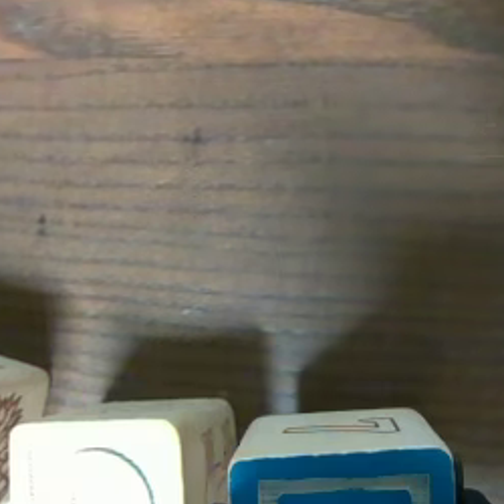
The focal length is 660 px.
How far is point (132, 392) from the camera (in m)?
0.136
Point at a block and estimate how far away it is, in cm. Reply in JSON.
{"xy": [343, 486], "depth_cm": 8.5}
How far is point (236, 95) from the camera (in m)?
0.133
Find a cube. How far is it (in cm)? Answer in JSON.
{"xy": [119, 464], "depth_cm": 10.4}
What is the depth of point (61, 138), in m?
0.139
